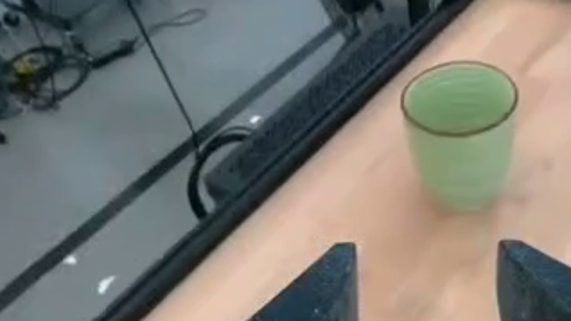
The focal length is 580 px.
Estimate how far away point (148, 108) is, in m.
2.204
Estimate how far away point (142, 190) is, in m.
1.871
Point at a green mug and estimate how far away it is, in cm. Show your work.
Location: (462, 97)
Edges: (460, 61), (460, 210)
Span in pixels = 210 - 61 = 149 px
Real span ≈ 12.1 cm
Distance from the camera = focal length · real span / span in pixels = 580 · 12.1 / 149 = 47.1 cm
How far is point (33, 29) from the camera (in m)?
2.779
